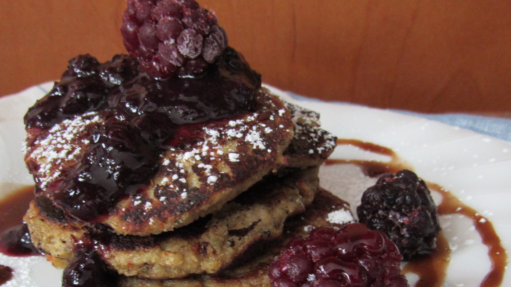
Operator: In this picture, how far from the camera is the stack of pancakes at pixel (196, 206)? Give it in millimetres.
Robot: 139 mm.
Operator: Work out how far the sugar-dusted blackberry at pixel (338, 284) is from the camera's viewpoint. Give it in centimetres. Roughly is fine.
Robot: 13 cm.
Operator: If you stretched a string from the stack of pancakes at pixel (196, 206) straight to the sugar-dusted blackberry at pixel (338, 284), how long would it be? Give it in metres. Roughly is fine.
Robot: 0.03 m.
